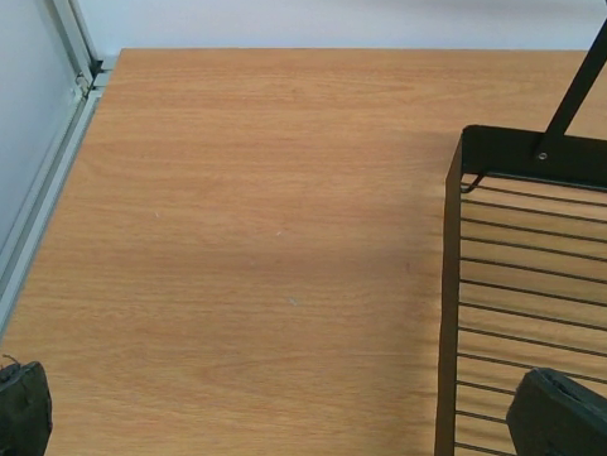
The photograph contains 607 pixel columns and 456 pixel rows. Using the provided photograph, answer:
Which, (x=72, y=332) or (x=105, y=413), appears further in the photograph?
(x=72, y=332)

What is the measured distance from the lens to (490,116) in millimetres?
471

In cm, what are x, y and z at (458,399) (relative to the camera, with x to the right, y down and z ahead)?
(9.7, 10.8, 31.6)

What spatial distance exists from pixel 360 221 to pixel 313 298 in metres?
0.079

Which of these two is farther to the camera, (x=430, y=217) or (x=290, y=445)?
(x=430, y=217)

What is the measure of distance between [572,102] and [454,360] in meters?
0.184

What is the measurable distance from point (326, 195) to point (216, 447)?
210mm

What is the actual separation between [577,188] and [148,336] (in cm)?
35.6

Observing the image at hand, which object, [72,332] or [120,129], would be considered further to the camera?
[120,129]

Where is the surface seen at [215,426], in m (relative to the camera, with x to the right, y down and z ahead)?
(-0.055, 0.123, 0.304)

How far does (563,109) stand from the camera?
0.332 metres

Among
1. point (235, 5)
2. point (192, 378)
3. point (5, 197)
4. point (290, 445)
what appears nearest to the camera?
point (290, 445)

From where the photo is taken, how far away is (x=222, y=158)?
0.437 meters

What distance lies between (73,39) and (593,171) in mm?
509

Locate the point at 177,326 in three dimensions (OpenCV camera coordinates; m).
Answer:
(-0.089, 0.069, 0.342)

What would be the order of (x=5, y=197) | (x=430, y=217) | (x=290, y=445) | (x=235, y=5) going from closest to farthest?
(x=290, y=445) < (x=430, y=217) < (x=5, y=197) < (x=235, y=5)

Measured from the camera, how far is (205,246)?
382 millimetres

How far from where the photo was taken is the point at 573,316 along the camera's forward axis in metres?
0.350

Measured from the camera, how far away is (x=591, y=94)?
1.607ft

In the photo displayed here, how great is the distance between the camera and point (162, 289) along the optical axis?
359 mm

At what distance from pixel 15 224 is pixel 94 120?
12.2 cm

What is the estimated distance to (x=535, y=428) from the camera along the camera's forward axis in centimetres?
8.8

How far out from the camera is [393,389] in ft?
1.048
